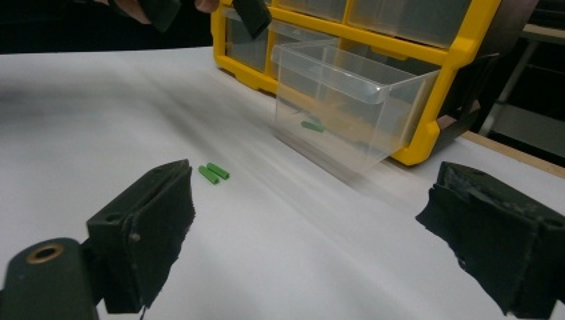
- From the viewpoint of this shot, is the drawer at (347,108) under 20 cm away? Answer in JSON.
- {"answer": false}
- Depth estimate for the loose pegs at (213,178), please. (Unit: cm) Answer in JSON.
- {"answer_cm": 25.3}
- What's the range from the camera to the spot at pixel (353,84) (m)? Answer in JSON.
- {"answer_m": 0.216}
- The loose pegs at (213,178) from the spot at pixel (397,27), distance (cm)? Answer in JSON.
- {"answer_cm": 22.8}
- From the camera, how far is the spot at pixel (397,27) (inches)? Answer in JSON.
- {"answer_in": 11.1}
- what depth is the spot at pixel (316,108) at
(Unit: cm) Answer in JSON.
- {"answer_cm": 26.6}
